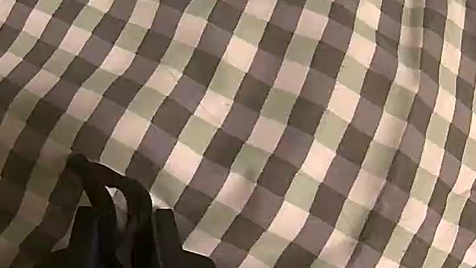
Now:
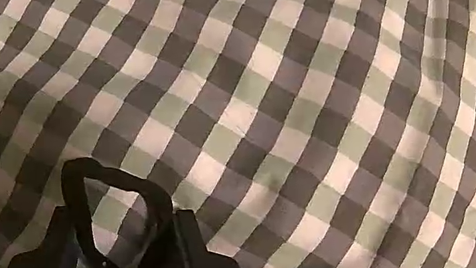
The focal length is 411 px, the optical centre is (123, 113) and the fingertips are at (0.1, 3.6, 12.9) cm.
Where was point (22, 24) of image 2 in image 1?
[7, 26]
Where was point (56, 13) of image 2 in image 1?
[39, 14]
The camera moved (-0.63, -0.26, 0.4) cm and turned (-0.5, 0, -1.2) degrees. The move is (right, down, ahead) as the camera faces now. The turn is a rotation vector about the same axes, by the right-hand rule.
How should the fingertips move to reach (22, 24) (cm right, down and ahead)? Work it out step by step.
Same point in image 1: (7, 26)
Lens distortion: too large to triangulate
Depth by eye ≈ 13.7 cm
Right of the camera ≈ -3.5 cm
Down from the camera ≈ -3.1 cm
Offset = (right, down, depth) − fingertips = (-3.5, -3.1, 13.7) − (0.1, 3.6, 12.9) = (-3.6, -6.7, 0.8) cm
Between the fingers? no
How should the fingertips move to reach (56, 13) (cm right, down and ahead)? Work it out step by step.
Same point in image 1: (39, 14)
Lens distortion: too large to triangulate
Depth by eye ≈ 13.7 cm
Right of the camera = (x − centre x) × depth / focal length = (56 − 123) × 13.7 / 411 = -2.2 cm
Down from the camera = (y − centre y) × depth / focal length = (13 − 113) × 13.7 / 411 = -3.3 cm
Offset = (right, down, depth) − fingertips = (-2.2, -3.3, 13.7) − (0.1, 3.6, 12.9) = (-2.3, -6.9, 0.8) cm
Between the fingers? no
